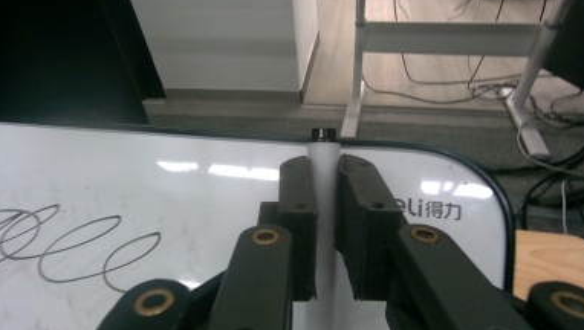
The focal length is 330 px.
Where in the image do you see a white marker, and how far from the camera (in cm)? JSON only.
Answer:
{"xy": [323, 161], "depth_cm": 9.8}

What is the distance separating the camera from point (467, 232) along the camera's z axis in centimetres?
11.1

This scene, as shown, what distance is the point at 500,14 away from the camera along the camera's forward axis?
2113mm

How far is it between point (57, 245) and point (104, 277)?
0.088 feet

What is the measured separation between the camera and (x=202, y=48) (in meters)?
1.625

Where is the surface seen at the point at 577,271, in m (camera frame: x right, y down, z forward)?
(0.287, 0.107, 0.329)

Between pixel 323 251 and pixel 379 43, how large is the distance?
5.118 ft

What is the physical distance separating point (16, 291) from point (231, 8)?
153.2 centimetres

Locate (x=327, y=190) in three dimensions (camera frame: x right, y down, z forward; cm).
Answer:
(1.0, 0.7, 9.7)

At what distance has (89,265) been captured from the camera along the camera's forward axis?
0.136 meters

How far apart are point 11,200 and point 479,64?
2179mm

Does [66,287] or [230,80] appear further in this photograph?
[230,80]

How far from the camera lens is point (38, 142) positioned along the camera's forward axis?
0.148 meters

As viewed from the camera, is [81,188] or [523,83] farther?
[523,83]

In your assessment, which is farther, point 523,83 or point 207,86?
point 207,86

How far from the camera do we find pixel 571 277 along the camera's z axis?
1.068ft

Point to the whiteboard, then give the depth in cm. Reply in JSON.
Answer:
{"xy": [202, 196], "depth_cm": 13.0}

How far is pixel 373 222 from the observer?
0.076 metres

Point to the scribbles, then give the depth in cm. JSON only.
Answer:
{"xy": [54, 246], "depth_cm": 14.0}

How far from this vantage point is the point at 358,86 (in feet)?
5.338
